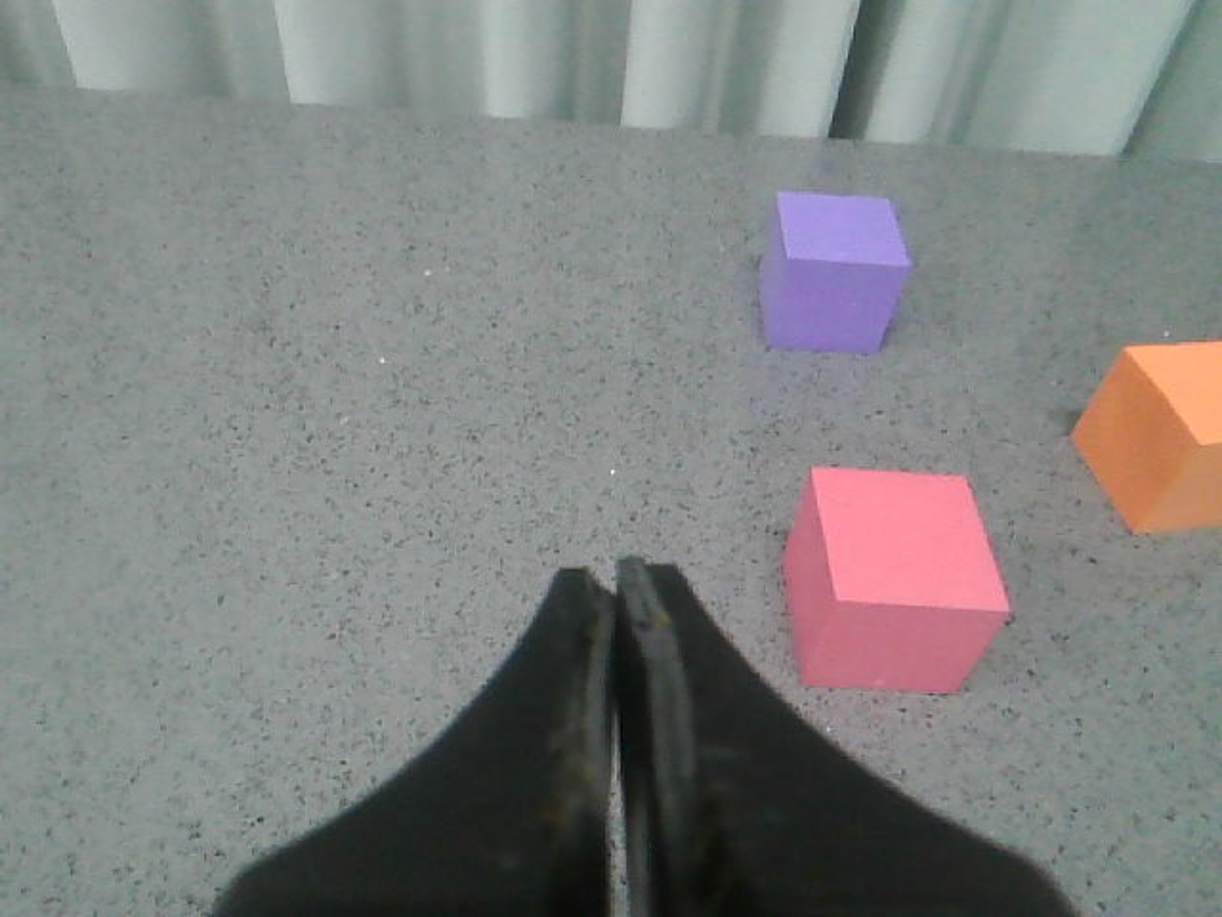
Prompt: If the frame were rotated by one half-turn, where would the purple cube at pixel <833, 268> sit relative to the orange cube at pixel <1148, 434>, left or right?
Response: right

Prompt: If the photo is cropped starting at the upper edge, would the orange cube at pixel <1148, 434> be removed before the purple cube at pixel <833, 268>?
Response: no

